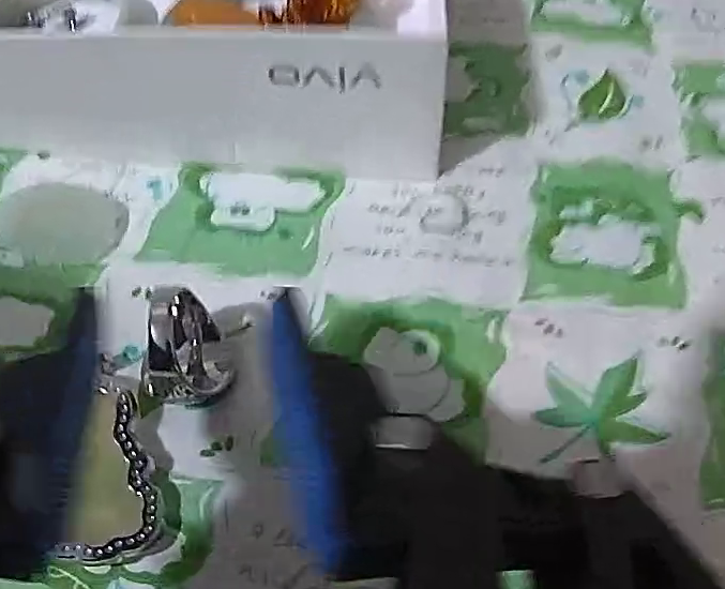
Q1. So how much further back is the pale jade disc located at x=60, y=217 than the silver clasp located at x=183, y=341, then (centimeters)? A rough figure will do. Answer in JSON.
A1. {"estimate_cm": 4}

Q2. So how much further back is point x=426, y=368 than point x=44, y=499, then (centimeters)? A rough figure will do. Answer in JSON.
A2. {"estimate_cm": 7}

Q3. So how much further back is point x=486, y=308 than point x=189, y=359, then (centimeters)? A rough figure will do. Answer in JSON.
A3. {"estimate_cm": 2}

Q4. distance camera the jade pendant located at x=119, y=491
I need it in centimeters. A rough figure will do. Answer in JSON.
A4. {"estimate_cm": 12}

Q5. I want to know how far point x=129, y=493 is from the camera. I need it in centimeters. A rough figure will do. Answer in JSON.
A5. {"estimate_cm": 12}

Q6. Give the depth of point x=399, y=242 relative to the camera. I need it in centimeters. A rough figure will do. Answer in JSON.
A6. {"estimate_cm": 16}

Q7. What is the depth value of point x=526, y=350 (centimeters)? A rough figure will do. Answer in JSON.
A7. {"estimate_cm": 14}

